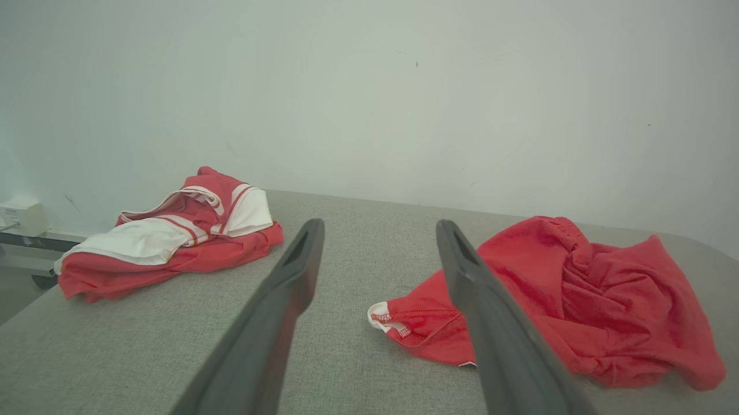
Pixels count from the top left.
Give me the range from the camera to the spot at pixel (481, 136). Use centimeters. ~63.9 cm
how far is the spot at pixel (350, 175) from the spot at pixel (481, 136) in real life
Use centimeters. ~31.7 cm
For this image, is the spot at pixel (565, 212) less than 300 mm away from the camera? No
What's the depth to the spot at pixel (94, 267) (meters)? ~0.254 m
